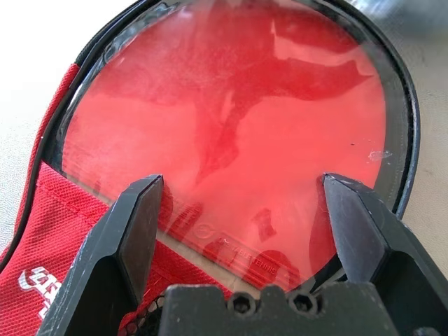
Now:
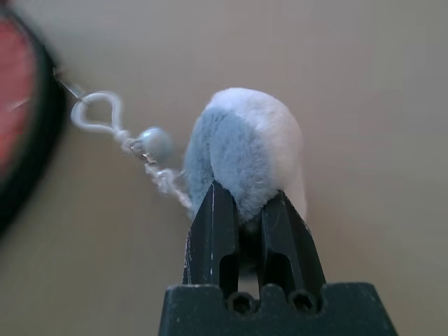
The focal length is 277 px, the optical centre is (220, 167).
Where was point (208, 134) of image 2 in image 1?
out of view
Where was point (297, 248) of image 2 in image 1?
on the gripper
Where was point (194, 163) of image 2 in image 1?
out of view
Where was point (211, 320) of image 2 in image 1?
on the gripper
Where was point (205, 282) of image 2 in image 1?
on the gripper
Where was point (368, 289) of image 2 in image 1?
on the gripper
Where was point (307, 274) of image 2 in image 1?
on the gripper
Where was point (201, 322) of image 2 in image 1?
on the gripper
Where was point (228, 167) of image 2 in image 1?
out of view
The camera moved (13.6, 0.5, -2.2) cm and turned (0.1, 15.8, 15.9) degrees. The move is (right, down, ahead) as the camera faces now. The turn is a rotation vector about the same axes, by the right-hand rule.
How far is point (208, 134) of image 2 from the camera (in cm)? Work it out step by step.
Match in image 1: out of view, so can't triangulate
Estimated depth ≈ 11.7 cm
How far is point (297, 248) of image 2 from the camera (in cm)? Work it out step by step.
Match in image 1: it moves with the camera, so can't triangulate
Estimated depth ≈ 8.0 cm
